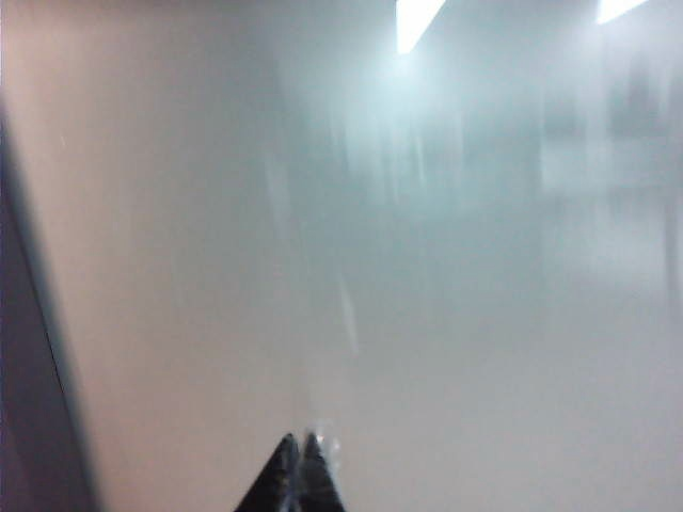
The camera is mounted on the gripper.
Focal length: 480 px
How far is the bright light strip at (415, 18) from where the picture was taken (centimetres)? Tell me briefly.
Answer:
From the viewpoint of this photo, the bright light strip at (415, 18) is 32.6 centimetres away.
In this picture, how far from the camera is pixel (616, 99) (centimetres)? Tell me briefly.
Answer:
The distance between the lens and pixel (616, 99) is 34.9 centimetres.
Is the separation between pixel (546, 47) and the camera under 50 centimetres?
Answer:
yes
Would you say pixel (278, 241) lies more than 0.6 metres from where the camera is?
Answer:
no
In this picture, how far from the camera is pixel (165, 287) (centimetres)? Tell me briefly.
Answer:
The z-distance from the camera to pixel (165, 287) is 35.9 centimetres.
